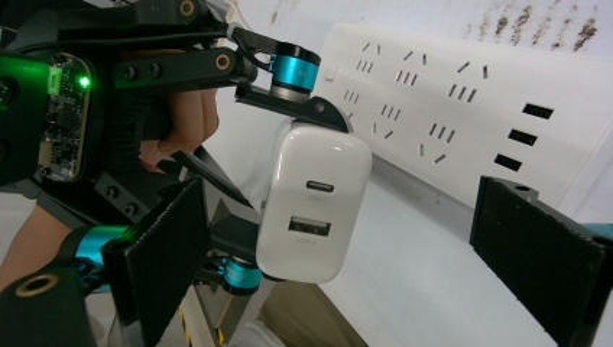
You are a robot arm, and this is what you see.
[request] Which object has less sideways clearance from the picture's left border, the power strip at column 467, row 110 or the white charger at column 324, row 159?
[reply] the white charger
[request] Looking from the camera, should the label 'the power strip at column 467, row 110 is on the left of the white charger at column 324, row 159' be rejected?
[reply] yes
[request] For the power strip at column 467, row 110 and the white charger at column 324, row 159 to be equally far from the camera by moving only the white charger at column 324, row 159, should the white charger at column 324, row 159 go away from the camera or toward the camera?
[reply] away from the camera
